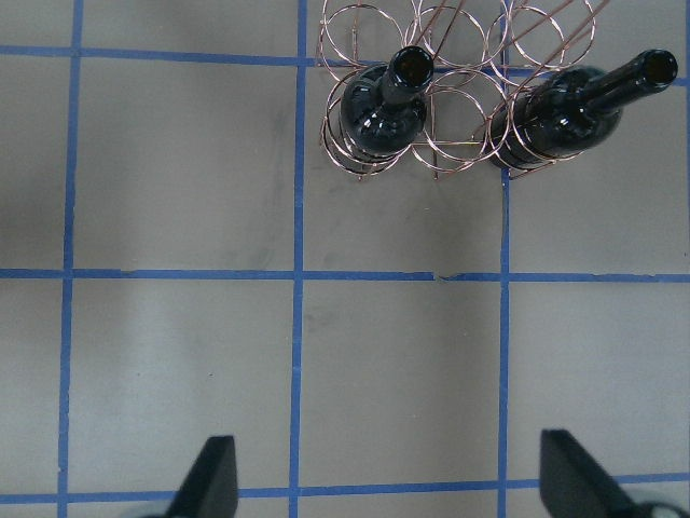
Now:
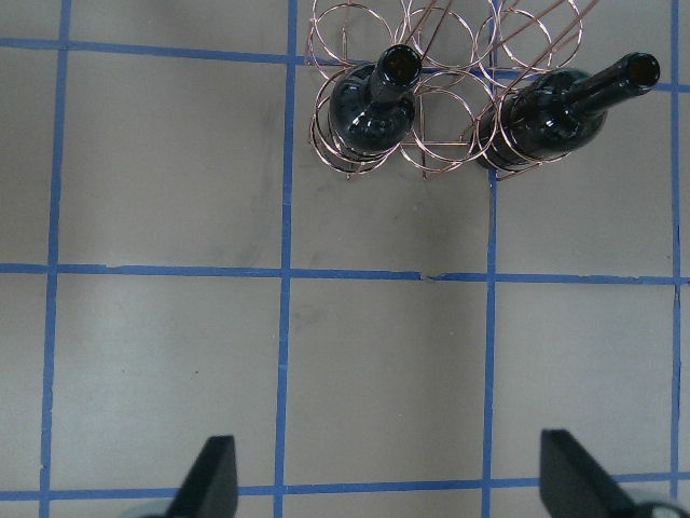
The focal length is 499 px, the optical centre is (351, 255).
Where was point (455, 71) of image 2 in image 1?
[466, 70]
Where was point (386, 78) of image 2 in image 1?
[398, 79]
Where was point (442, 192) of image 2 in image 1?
[454, 192]
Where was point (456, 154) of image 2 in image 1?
[468, 154]
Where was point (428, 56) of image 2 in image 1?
[439, 56]
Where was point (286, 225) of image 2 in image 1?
[298, 227]
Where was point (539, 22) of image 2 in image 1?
[552, 19]
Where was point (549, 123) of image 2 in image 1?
[563, 122]
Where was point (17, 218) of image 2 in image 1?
[33, 224]
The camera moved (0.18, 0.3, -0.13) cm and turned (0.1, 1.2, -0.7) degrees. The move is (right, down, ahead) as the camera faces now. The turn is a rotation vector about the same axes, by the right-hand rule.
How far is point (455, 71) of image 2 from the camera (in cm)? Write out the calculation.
Match in image 1: (466, 70)
Lens distortion: small
Corrected for the turn = (466, 70) rotated by (-0.1, -1.2, 0.7) degrees = (457, 73)
Disparity in x = 457 - 455 = 2 px, too small to triangulate
Depth ≈ 55.4 cm
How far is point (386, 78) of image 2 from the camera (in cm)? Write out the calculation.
Match in image 1: (398, 79)
Lens distortion: small
Corrected for the turn = (398, 79) rotated by (-0.1, -1.2, 0.7) degrees = (390, 81)
Disparity in x = 390 - 386 = 4 px, too small to triangulate
Depth ≈ 31.1 cm
